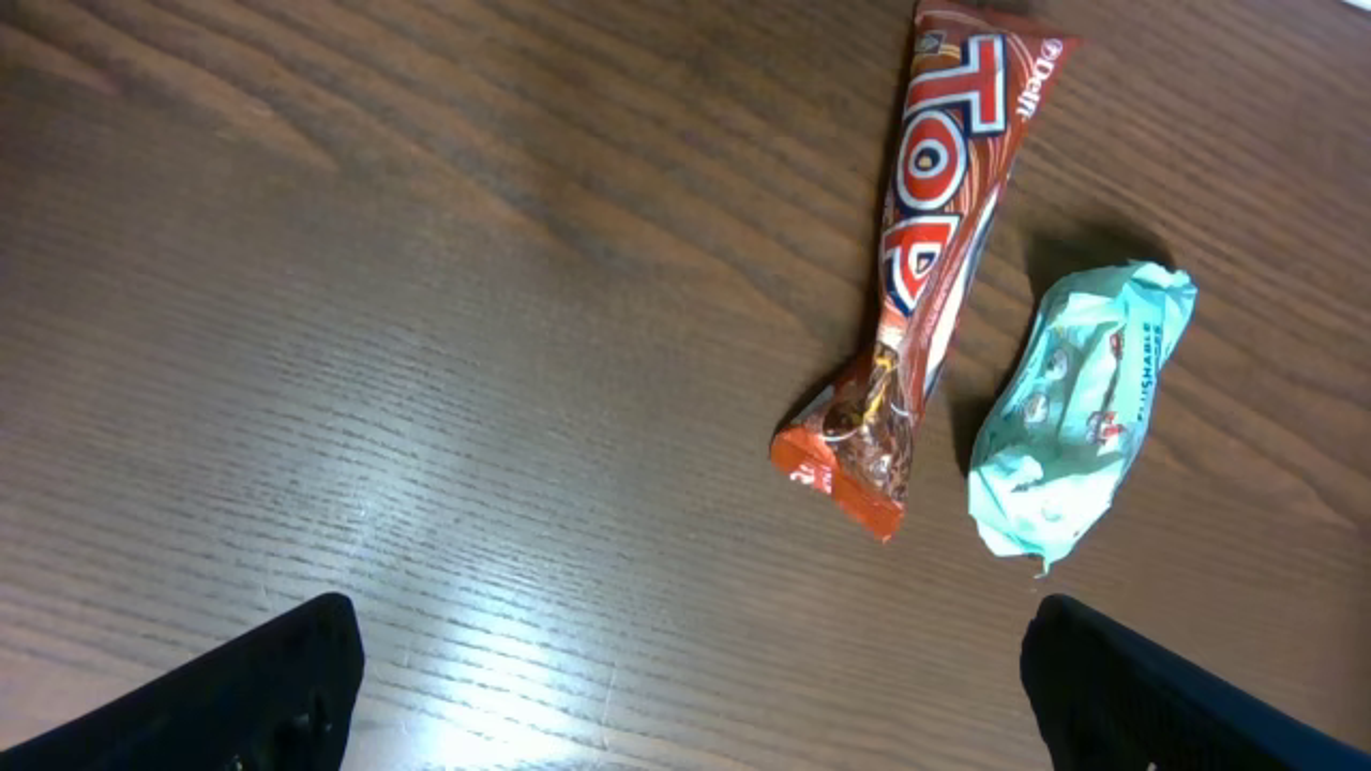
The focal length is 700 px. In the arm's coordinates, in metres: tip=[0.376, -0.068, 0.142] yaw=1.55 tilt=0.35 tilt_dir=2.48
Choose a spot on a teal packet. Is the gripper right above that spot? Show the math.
Teal packet: at (1059, 442)
Where the gripper would land: (593, 408)
Error right in the image ≈ 0.158 m
Error up in the image ≈ -0.010 m
Image right, in the arm's axes = (cos(yaw), sin(yaw)) = (cos(1.55), sin(1.55)) = (0.021, 1.000)
Image up, in the arm's axes = (-sin(yaw), cos(yaw)) = (-1.000, 0.021)
Move = error right × image right + error up × image up = 0.158 × (0.021, 1.000) + (-0.010) × (-1.000, 0.021) = (0.013, 0.158) m
New position = tip + move = (0.376, -0.068) + (0.013, 0.158) = (0.389, 0.090) m
Length of the move = √(0.013² + 0.158²) = 0.159 m
Lined up (within 0.02 m)? 0.159 ≥ 0.02, so no
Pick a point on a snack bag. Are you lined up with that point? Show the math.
Snack bag: at (988, 61)
Where the gripper would land: (593, 408)
Error right in the image ≈ 0.120 m
Error up in the image ≈ 0.114 m
Image right, in the arm's axes = (cos(yaw), sin(yaw)) = (cos(1.55), sin(1.55)) = (0.021, 1.000)
Image up, in the arm's axes = (-sin(yaw), cos(yaw)) = (-1.000, 0.021)
Move = error right × image right + error up × image up = 0.120 × (0.021, 1.000) + 0.114 × (-1.000, 0.021) = (-0.111, 0.122) m
New position = tip + move = (0.376, -0.068) + (-0.111, 0.122) = (0.265, 0.054) m
Length of the move = √((-0.111)² + 0.122²) = 0.165 m
Lined up (within 0.02 m)? 0.165 ≥ 0.02, so no
